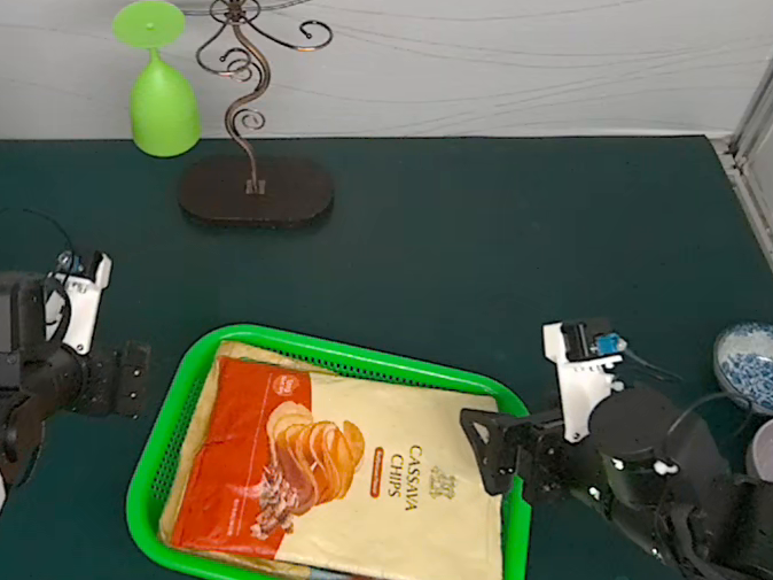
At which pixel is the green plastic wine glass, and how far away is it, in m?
(166, 130), 0.988 m
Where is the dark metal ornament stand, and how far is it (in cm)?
(219, 192), 117.1 cm
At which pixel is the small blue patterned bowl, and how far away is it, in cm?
(770, 369), 99.3 cm
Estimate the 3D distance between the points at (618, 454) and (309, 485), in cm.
32.7
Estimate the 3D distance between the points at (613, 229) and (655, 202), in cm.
8.7
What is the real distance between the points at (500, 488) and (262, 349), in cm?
32.1
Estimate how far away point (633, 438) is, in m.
0.54
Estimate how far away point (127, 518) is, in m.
0.79
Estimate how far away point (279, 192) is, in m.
1.17
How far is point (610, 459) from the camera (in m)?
0.55
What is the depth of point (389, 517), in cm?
77.7
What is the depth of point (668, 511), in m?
0.55
